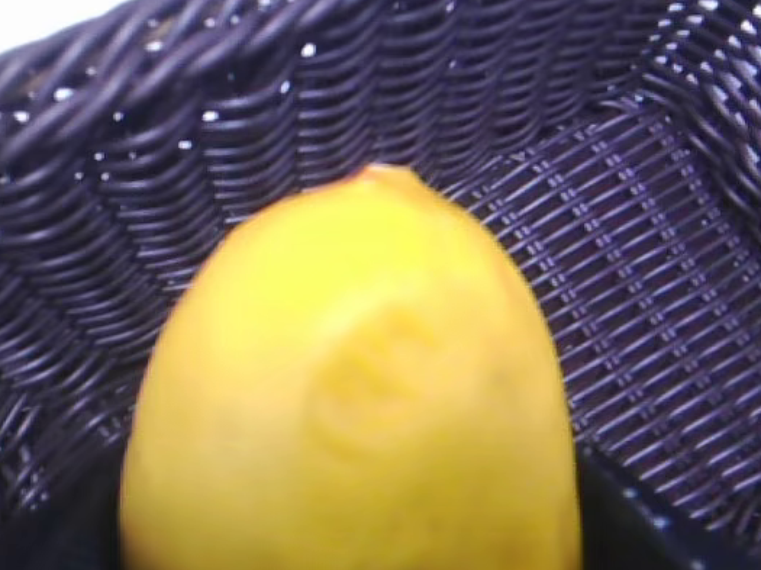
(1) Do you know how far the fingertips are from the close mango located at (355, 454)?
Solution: Roughly 3.6 cm.
